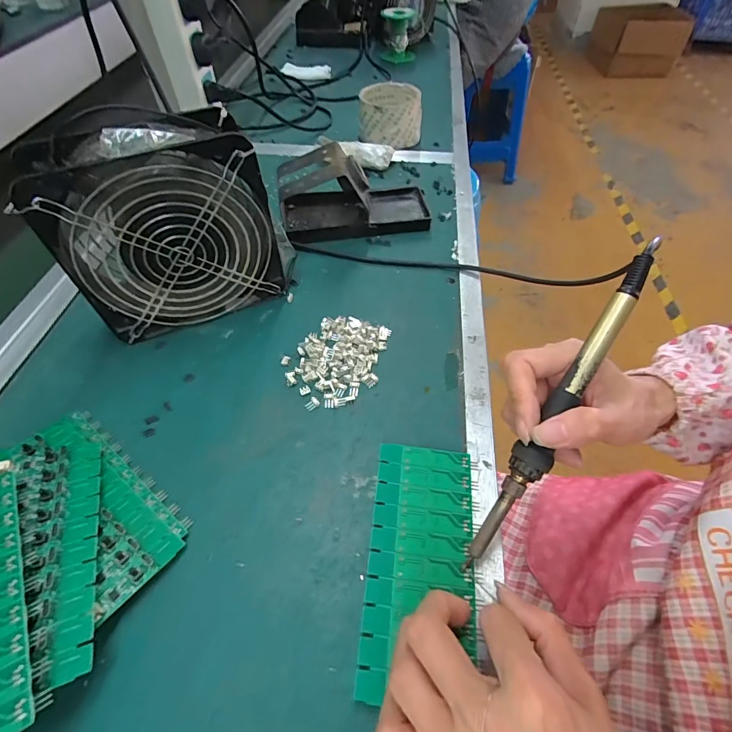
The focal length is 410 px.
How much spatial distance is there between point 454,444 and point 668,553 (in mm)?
189

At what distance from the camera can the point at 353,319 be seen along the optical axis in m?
0.36

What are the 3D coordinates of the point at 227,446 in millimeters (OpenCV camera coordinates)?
(-100, 58, 301)

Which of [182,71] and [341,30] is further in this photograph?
[341,30]

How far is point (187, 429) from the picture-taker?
31.2 centimetres

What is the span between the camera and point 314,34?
83.8cm

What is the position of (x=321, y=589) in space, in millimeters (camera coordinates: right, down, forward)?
(-26, 132, 244)

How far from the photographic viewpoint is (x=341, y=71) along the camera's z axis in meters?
0.76

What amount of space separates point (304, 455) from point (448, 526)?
10.9 cm

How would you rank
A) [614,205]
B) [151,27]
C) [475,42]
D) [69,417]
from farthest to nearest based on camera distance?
[614,205]
[475,42]
[151,27]
[69,417]

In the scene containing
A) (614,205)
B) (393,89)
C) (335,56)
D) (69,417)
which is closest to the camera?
(69,417)

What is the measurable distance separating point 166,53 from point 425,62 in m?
0.51

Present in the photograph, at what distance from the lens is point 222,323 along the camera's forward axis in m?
0.37

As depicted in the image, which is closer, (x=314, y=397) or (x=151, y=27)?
(x=314, y=397)

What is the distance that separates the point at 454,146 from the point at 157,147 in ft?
1.43

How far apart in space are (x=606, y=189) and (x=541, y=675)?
234.8cm

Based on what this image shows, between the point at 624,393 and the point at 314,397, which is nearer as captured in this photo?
the point at 624,393

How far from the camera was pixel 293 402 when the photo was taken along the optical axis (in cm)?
32.2

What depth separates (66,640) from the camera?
0.21 meters

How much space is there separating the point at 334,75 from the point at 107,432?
74.0cm

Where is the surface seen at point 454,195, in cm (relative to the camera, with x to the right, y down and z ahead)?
(10.8, -20.7, 48.8)

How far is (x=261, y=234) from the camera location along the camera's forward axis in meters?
0.34

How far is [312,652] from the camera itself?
22.6 centimetres
